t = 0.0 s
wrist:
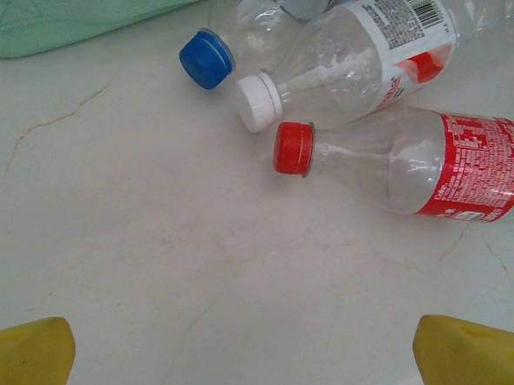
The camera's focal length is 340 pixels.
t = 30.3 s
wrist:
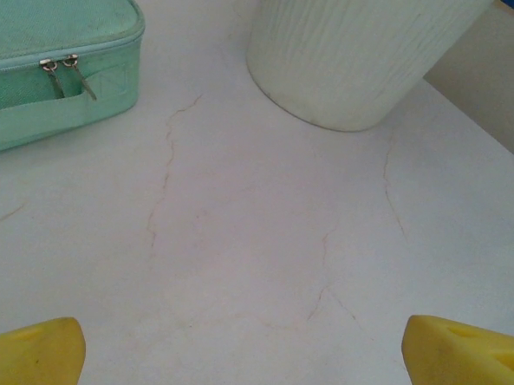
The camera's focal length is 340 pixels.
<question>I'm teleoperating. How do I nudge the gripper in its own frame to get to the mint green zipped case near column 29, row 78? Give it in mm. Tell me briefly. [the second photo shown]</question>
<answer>159 millimetres left, 50 millimetres up and 199 millimetres forward.</answer>
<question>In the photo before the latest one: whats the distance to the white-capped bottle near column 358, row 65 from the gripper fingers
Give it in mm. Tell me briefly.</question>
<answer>Around 159 millimetres to the white-capped bottle near column 358, row 65.</answer>
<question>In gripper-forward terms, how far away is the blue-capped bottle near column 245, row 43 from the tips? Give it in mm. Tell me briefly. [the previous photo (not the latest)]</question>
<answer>Roughly 181 millimetres ahead of the tips.</answer>
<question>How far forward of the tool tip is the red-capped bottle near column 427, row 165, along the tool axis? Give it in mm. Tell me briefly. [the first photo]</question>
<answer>Close to 99 millimetres.</answer>
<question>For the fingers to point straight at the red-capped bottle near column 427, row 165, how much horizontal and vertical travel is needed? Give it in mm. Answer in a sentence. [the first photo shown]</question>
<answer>The move is 96 millimetres right and 16 millimetres up.</answer>
